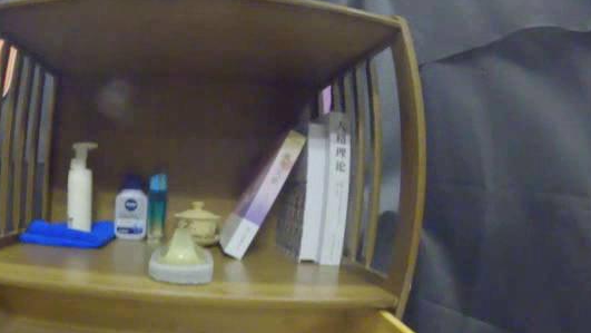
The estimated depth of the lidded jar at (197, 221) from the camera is 596 mm.
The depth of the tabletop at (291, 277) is 447 mm.
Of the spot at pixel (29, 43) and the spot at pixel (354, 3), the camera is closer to the spot at pixel (29, 43).
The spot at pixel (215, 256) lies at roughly 524 mm from the camera.
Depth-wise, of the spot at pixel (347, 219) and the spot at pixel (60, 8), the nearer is the spot at pixel (60, 8).
